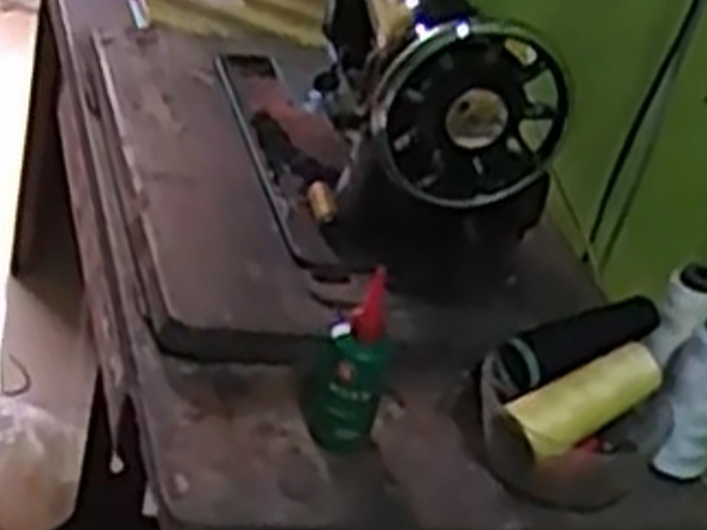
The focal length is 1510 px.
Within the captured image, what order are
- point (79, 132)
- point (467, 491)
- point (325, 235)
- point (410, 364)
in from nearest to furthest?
1. point (467, 491)
2. point (410, 364)
3. point (325, 235)
4. point (79, 132)

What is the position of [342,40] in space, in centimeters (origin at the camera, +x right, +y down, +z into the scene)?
(-1.0, -21.1, 141.7)

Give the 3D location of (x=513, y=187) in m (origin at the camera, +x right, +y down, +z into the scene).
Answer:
(0.115, -0.056, 1.092)

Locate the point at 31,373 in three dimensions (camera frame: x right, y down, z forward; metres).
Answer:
(-0.523, 0.176, 2.445)

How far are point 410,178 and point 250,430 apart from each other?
0.220 meters

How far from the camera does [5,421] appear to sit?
74.62 inches

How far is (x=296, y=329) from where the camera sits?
1.050m

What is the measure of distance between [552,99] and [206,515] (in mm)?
381

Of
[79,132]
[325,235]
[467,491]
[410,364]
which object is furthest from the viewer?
[79,132]

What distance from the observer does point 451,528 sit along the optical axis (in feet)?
3.031

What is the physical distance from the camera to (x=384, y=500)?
0.927m

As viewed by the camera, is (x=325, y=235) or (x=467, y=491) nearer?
(x=467, y=491)

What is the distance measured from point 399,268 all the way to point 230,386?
15.9cm

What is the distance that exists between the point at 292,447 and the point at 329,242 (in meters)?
0.231

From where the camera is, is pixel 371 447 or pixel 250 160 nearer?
pixel 371 447

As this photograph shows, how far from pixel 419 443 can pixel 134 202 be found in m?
0.310

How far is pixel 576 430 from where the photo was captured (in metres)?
0.968

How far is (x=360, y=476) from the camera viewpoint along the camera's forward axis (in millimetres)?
941

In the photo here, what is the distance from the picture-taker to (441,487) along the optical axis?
0.944m

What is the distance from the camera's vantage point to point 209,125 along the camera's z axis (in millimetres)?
1286

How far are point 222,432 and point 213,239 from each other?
8.27 inches

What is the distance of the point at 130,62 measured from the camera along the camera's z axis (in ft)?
4.702
